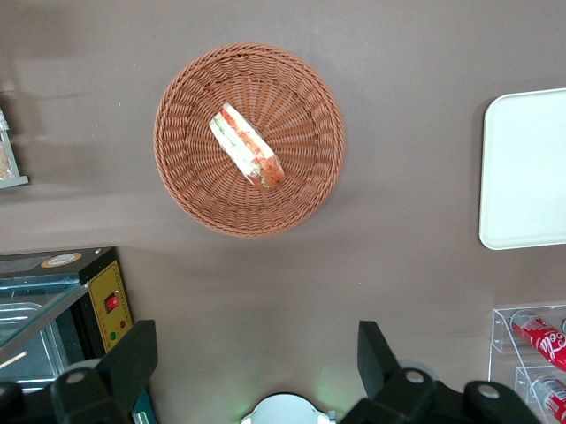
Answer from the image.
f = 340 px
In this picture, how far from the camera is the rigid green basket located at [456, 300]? No rigid green basket in view
Give a pixel on the basket, and its distance along the optical axis in centimeters. [172, 169], 54.9 centimeters
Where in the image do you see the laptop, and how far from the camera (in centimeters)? Laptop not visible
Taking depth into account, what's the distance between the tray located at [526, 169] and point [478, 177]? Approx. 7.9 centimeters
